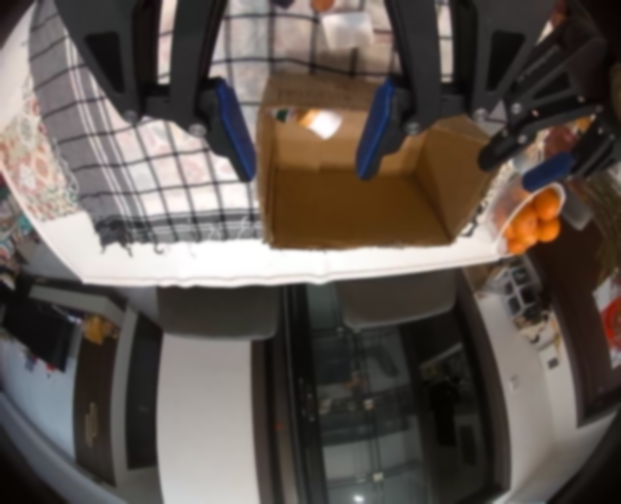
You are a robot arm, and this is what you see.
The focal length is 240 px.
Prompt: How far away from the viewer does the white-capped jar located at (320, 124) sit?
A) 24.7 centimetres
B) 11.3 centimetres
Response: A

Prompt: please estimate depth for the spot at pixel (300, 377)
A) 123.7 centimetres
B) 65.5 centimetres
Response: A

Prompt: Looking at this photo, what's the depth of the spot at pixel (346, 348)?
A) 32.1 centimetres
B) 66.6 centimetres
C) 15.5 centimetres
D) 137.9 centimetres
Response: D

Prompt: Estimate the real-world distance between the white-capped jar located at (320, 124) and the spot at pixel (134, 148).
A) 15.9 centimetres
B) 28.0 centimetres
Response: B

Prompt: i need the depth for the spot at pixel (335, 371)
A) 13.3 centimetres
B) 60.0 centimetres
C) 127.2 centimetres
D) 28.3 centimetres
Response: C

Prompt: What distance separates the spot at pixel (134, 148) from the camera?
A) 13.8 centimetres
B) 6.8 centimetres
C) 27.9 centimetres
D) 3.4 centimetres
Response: C

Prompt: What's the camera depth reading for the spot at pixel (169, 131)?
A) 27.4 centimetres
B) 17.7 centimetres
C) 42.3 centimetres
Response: A

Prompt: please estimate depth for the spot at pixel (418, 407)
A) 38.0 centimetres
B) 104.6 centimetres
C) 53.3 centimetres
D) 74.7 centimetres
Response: B

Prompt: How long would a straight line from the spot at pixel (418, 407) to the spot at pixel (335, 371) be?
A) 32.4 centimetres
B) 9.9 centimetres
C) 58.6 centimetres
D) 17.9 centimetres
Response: C

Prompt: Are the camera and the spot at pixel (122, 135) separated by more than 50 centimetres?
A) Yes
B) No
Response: B

